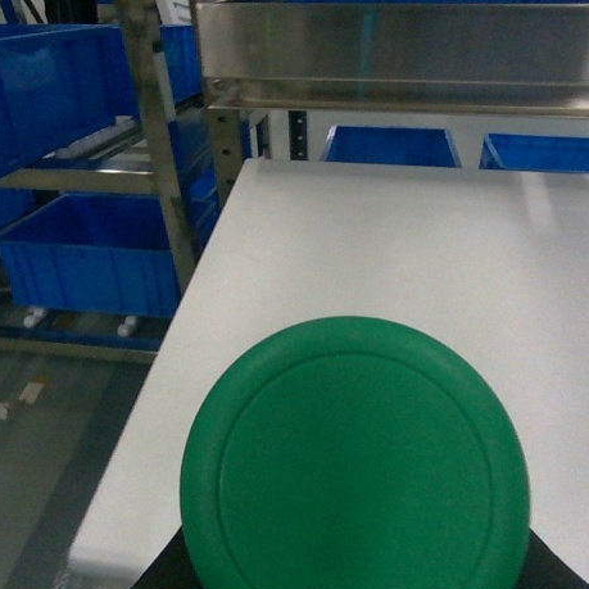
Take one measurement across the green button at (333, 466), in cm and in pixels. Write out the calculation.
Real size ≈ 4.4 cm
Opposite edges: (181, 466), (525, 466)
Size in the image = 525 − 181 = 344 px
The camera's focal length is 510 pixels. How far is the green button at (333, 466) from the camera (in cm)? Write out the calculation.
Distance from the camera = focal length × real size ÷ size in the image = 510 × 4.4 ÷ 344 = 6.5 cm
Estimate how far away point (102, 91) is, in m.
0.990
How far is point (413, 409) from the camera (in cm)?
6.6
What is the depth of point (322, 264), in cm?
49.5
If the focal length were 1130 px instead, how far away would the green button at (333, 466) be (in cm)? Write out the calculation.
Distance from the camera = focal length × real size ÷ size in the image = 1130 × 4.4 ÷ 344 = 14.5 cm
